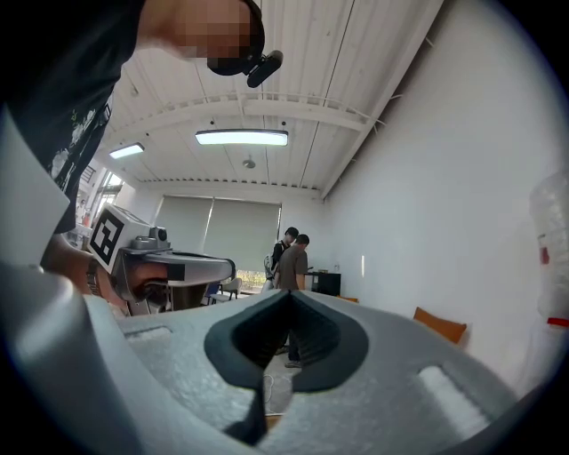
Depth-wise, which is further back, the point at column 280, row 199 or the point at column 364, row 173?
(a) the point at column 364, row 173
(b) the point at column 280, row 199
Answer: (b)
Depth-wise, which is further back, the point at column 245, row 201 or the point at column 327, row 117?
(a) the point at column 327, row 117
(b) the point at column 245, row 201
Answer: (b)
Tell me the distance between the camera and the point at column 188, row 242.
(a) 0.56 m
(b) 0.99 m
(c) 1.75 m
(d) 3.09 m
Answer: (d)
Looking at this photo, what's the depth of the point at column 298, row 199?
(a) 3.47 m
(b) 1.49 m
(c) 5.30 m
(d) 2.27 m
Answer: (a)
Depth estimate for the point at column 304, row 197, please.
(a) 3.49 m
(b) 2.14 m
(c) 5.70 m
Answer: (a)
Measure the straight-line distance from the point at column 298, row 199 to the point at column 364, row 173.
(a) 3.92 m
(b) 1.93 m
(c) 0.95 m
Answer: (b)
